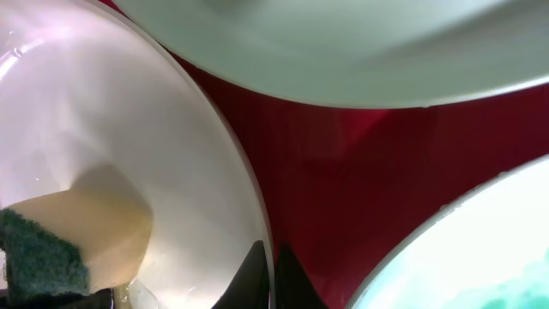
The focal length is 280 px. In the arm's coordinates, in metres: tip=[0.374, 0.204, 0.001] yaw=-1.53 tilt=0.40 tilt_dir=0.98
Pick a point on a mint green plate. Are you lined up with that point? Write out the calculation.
Mint green plate: at (382, 54)
Where the gripper would land: (276, 248)
Error right in the picture: about 0.030 m
Error up in the picture: about 0.065 m
Picture right, in the arm's axes = (cos(yaw), sin(yaw)) = (cos(-1.53), sin(-1.53)) = (0.041, -0.999)
Picture up, in the arm's axes = (-sin(yaw), cos(yaw)) = (0.999, 0.041)
Move = error right * picture right + error up * picture up = 0.030 * (0.041, -0.999) + 0.065 * (0.999, 0.041) = (0.066, -0.027) m
Goal = tip + move = (0.374, 0.204) + (0.066, -0.027) = (0.440, 0.177) m
Distance to move = sqrt(0.066^2 + (-0.027)^2) = 0.071 m
Lined up (within 0.02 m)? 0.071 >= 0.02, so no
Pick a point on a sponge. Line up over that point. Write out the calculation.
Sponge: at (75, 232)
Where the gripper would land: (276, 248)
Error right in the picture: about -0.071 m
Error up in the picture: about 0.004 m
Picture right, in the arm's axes = (cos(yaw), sin(yaw)) = (cos(-1.53), sin(-1.53)) = (0.041, -0.999)
Picture up, in the arm's axes = (-sin(yaw), cos(yaw)) = (0.999, 0.041)
Move = error right * picture right + error up * picture up = -0.071 * (0.041, -0.999) + 0.004 * (0.999, 0.041) = (0.001, 0.071) m
Goal = tip + move = (0.374, 0.204) + (0.001, 0.071) = (0.375, 0.275) m
Distance to move = sqrt(0.001^2 + 0.071^2) = 0.071 m
Lined up already (within 0.02 m)? 0.071 >= 0.02, so no
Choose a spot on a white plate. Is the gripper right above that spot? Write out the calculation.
White plate: at (111, 124)
Where the gripper would land: (276, 248)
Error right in the picture: about -0.069 m
Error up in the picture: about 0.042 m
Picture right, in the arm's axes = (cos(yaw), sin(yaw)) = (cos(-1.53), sin(-1.53)) = (0.041, -0.999)
Picture up, in the arm's axes = (-sin(yaw), cos(yaw)) = (0.999, 0.041)
Move = error right * picture right + error up * picture up = -0.069 * (0.041, -0.999) + 0.042 * (0.999, 0.041) = (0.039, 0.071) m
Goal = tip + move = (0.374, 0.204) + (0.039, 0.071) = (0.413, 0.275) m
Distance to move = sqrt(0.039^2 + 0.071^2) = 0.081 m
Lined up (within 0.02 m)? 0.081 >= 0.02, so no
